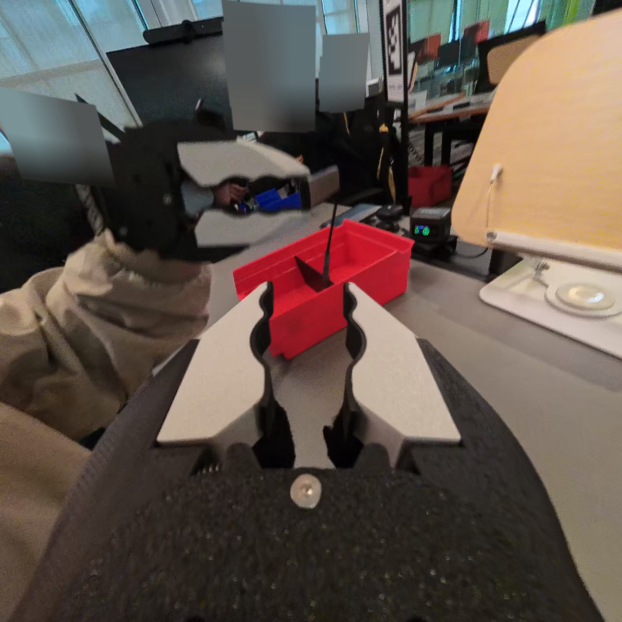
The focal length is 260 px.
what depth is the spot at (273, 277) at
Reply in plain English. The depth is 570 millimeters.
Distance between the spot at (567, 445) and the spot at (487, 328) please
Reply in plain English. ~173 millimeters
Which of the spot at (244, 263) and the spot at (135, 459) is at the front, depth-wise? Reply in plain English. The spot at (135, 459), it seems.
The spot at (24, 330) is how far from the camera? Reply in plain English. The depth is 277 millimeters.
Please determine whether the spot at (487, 328) is closer to the camera than the spot at (64, 318). Write 1 for yes and 0 for no. 0
